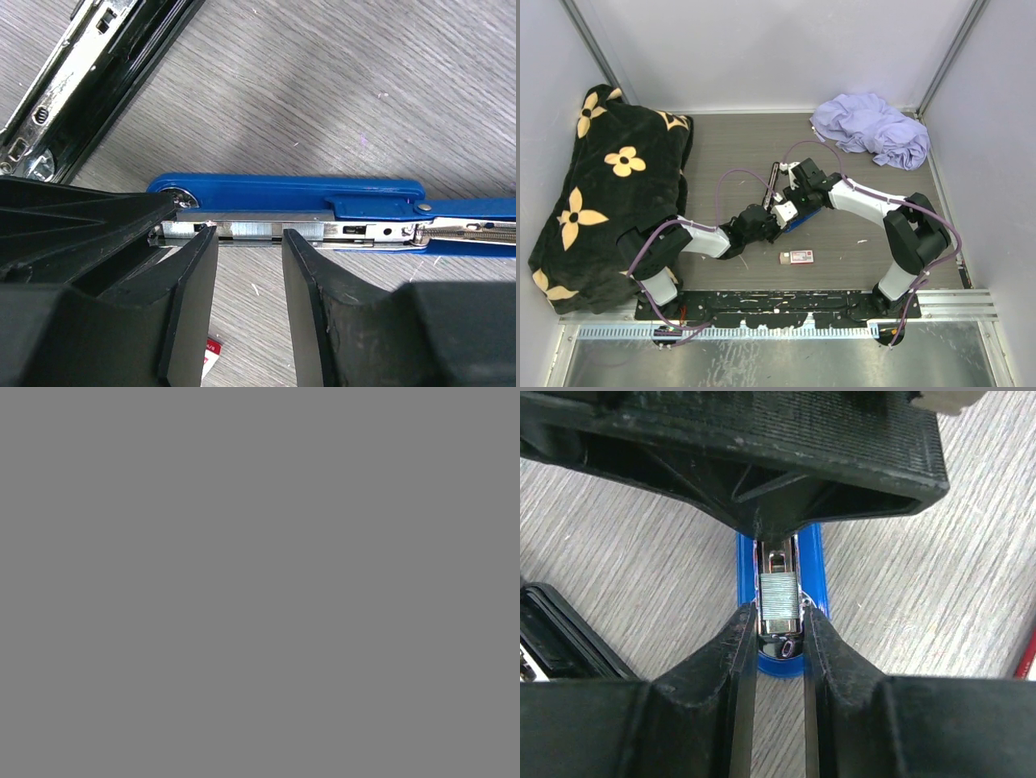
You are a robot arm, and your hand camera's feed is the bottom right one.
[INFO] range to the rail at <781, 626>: 14 cm
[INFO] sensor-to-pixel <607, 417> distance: 5 cm
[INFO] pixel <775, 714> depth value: 16 cm
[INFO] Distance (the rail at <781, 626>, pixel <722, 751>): 8 cm
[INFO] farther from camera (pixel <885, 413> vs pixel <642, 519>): pixel <642, 519>
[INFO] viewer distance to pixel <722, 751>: 6 cm
